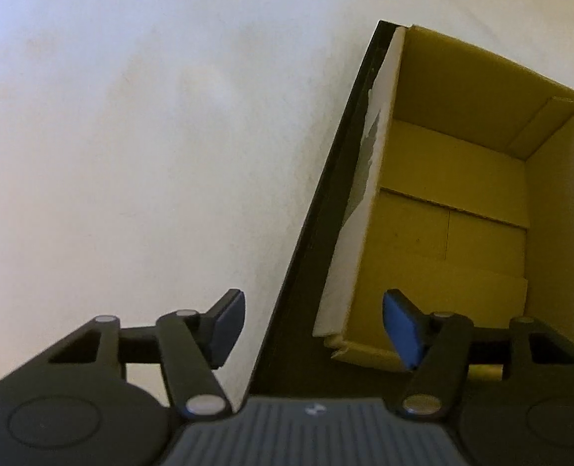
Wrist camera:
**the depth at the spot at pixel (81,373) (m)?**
Approximately 0.066m.

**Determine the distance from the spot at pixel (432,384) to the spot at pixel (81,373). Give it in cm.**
Approximately 7.3cm.

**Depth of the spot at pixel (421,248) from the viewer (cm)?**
Approximately 25.1cm.

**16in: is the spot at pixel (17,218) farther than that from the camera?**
No.

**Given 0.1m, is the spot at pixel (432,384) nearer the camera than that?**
Yes.

